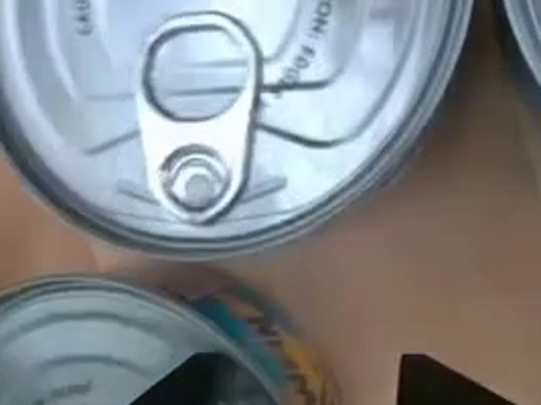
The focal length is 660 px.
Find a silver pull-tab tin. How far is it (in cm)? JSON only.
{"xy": [195, 148], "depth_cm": 10.4}
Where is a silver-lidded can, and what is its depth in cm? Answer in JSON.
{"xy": [213, 41], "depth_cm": 10.2}
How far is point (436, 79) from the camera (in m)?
0.09
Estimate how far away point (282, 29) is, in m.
0.10
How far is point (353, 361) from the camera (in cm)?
13.2
